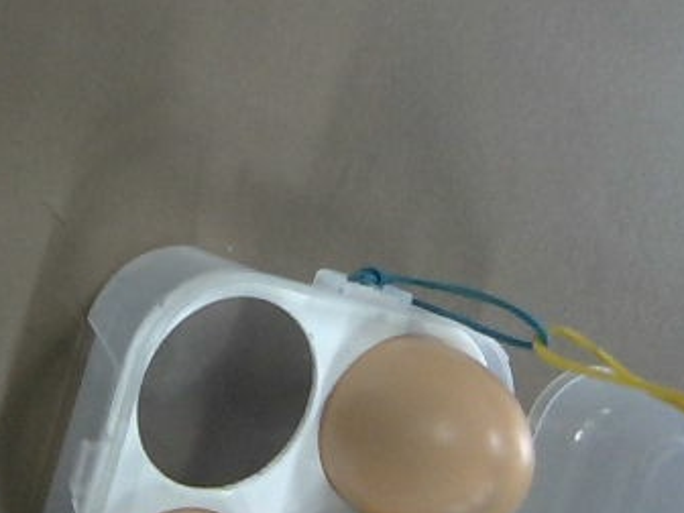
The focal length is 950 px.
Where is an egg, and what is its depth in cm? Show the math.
Pixel: (426, 440)
Edges: (342, 375), (512, 511)
Size in the image = sqrt((512 - 342)**2 + (511 - 375)**2) = 218 px
True size ~ 4.6 cm
Depth = focal length * true size / size in the image = 950 * 4.6 / 218 = 20.0 cm
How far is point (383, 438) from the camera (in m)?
0.21
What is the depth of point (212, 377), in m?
0.21
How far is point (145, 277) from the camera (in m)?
0.22
